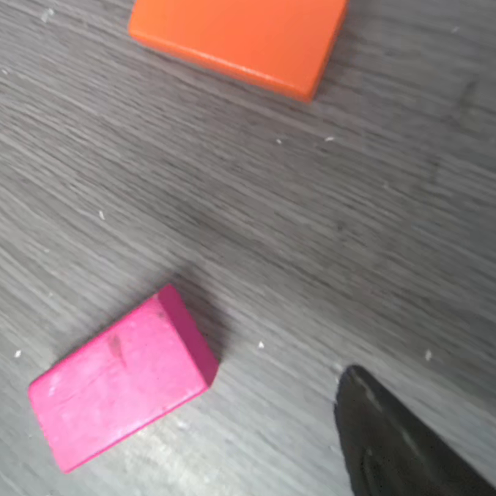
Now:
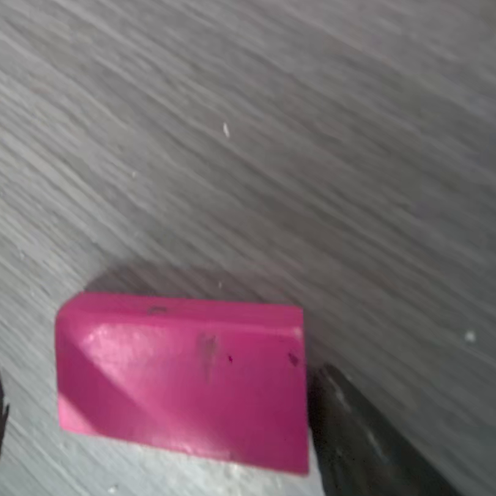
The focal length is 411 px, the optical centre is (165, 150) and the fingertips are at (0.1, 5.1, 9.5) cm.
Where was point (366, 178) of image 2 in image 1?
[188, 241]
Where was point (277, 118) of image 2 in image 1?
[131, 204]
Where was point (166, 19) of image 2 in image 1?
[58, 141]
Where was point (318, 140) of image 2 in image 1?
[157, 217]
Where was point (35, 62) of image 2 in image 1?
out of view
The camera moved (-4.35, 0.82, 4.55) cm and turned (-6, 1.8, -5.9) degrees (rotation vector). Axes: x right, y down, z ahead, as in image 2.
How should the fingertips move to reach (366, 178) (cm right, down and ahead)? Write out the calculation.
Match in image 1: (188, 241)
Lens distortion: small
Corrected for the turn = (188, 241) rotated by (6, -1.8, 5.9) degrees = (168, 198)
Parallax in x = 168 - 366 = -198 px
Pixels from centre = 168 - 165 = 3 px
Depth = (focal length × move right - pixels from centre × move ahead) / parallax = (411 × (-4.35) - 3 × 4.55) / (-198) = (-1787.85 - 13.65) / (-198) = -1801.5 / (-198) = 9.1 cm
Right of the camera = (x - centre x) × depth / focal length = (366 - 165) × 9.1 / 411 = 4.5 cm
Down from the camera = (y - centre y) × depth / focal length = (178 - 150) × 9.1 / 411 = 0.6 cm
Offset = (right, down, depth) - fingertips = (4.5, 0.6, 9.1) - (0.1, 5.1, 9.5) = (4.4, -4.5, -0.4) cm
Would the fingertips close on that exact spot? no
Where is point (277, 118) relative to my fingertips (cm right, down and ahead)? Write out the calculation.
Match in image 1: (131, 204)
Lens distortion: small
Corrected for the turn = (131, 204) rotated by (6, -1.8, 5.9) degrees = (115, 156)
Parallax in x = 115 - 277 = -162 px
Pixels from centre = 115 - 165 = -50 px
Depth = (focal length × move right - pixels from centre × move ahead) / parallax = (411 × (-4.35) - (-50) × 4.55) / (-162) = (-1787.85 - (-227.5)) / (-162) = -1560.35 / (-162) = 9.6 cm
Right of the camera = (x - centre x) × depth / focal length = (277 - 165) × 9.6 / 411 = 2.6 cm
Down from the camera = (y - centre y) × depth / focal length = (118 - 150) × 9.6 / 411 = -0.7 cm
Offset = (right, down, depth) - fingertips = (2.6, -0.7, 9.6) - (0.1, 5.1, 9.5) = (2.5, -5.8, 0.1) cm
Would the fingertips close on that exact spot? no
